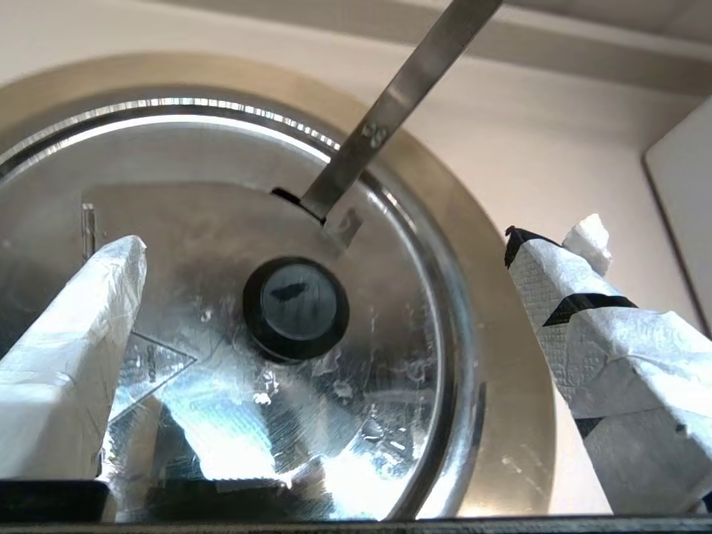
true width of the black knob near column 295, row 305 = 4 centimeters
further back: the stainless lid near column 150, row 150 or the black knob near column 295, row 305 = the stainless lid
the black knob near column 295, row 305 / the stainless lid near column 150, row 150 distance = 10 centimeters
